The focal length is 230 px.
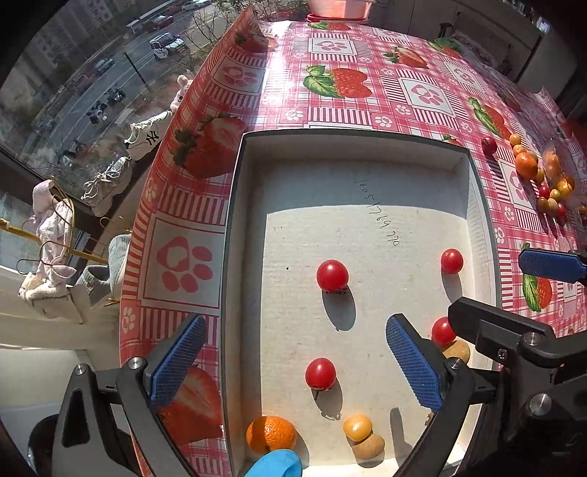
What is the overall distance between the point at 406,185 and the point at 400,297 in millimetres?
99

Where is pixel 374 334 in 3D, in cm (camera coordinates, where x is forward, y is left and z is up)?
(15.5, -5.9, -6.3)

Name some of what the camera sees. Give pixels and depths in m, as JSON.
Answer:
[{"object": "yellowish fruit", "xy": [358, 428], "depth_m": 0.123}, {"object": "cardboard box", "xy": [234, 257], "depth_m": 0.158}]

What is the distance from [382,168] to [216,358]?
0.711 ft

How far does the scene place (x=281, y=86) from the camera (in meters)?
0.230

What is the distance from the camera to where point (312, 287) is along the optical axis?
0.167m

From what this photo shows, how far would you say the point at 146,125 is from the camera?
24.57 inches

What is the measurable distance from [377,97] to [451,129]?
0.330 feet

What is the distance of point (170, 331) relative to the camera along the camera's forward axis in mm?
149

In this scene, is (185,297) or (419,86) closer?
(185,297)

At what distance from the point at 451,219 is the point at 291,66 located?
282mm

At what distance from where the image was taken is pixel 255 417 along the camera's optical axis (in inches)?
5.72

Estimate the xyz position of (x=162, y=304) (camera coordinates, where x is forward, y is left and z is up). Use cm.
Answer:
(15.0, 10.3, -4.2)

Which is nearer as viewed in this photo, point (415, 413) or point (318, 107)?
point (415, 413)

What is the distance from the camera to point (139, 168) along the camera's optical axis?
705 mm

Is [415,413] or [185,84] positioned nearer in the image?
[415,413]

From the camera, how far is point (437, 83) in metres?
0.227

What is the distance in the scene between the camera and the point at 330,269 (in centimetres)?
15.2
